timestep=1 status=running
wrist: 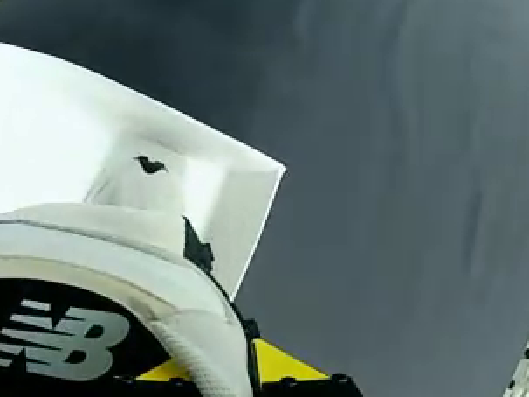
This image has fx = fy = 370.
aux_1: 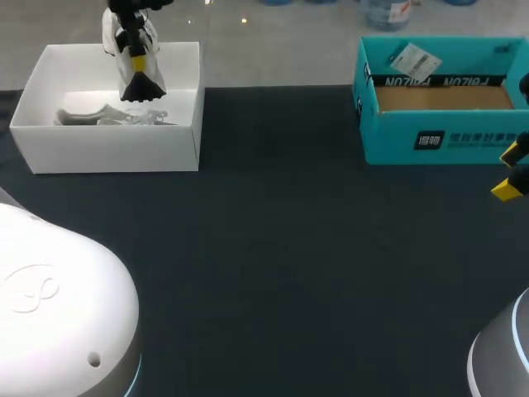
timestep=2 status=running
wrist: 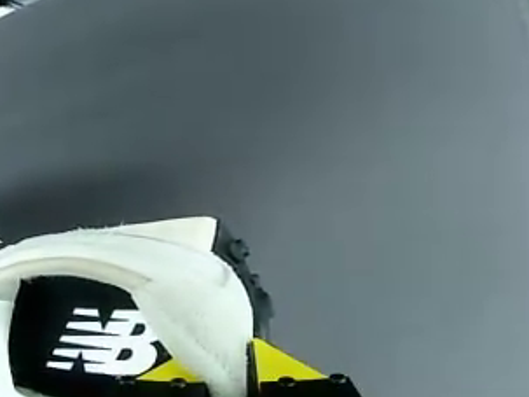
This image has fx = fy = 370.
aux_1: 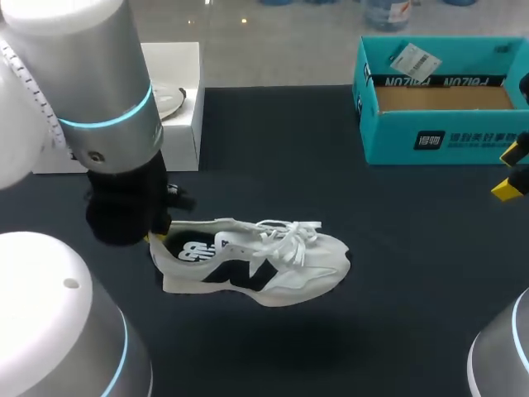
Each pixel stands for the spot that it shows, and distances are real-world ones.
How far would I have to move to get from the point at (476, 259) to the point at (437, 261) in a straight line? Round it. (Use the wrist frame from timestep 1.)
approx. 0.09 metres
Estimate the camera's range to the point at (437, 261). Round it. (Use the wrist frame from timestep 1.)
approx. 0.46 metres
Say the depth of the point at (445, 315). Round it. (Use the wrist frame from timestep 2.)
approx. 0.38 metres
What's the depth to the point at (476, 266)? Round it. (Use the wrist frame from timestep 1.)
approx. 0.48 metres
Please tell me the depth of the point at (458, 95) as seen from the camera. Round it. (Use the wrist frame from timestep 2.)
approx. 0.37 metres
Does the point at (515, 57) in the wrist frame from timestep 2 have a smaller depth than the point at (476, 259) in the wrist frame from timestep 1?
yes
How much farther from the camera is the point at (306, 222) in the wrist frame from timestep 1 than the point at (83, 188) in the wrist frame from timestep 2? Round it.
0.05 metres
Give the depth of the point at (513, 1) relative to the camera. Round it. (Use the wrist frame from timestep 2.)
approx. 0.37 metres
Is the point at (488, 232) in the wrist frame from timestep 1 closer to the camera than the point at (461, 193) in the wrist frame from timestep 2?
no
